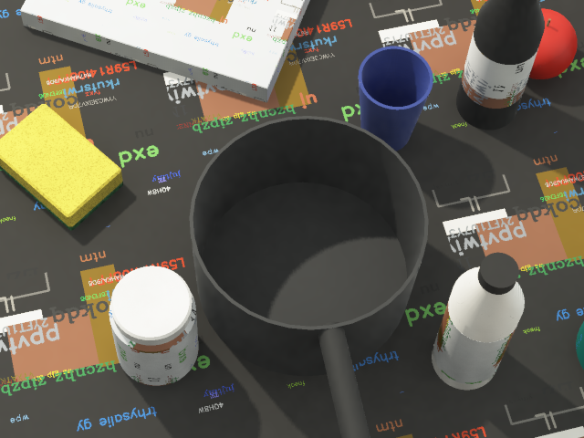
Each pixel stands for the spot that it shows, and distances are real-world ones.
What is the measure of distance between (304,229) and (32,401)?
0.949ft

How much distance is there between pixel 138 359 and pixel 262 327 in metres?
0.110

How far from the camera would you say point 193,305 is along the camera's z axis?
117.5cm

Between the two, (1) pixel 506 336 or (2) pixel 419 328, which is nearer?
(1) pixel 506 336

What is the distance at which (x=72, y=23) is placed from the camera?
1370mm

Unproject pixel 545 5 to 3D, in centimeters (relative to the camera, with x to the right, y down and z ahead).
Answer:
(25.6, -21.6, 143.1)

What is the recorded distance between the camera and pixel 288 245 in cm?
129.6

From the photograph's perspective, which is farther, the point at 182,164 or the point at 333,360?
the point at 182,164

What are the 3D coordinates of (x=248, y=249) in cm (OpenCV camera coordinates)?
(-4.0, 2.8, 129.3)

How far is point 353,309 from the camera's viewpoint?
1270 millimetres

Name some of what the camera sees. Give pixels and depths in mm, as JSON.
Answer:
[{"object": "bottle", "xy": [478, 323], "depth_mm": 1122}, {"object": "pot", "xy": [308, 249], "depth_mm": 1295}]

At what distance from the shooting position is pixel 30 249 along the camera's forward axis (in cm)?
129.0

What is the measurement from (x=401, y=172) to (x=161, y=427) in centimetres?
30.1

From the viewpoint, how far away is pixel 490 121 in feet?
4.427

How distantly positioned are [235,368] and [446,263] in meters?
0.218

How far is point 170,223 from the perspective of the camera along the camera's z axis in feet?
4.289

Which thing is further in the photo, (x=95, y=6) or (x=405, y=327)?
(x=95, y=6)

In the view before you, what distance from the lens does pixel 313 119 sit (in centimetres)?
122.9
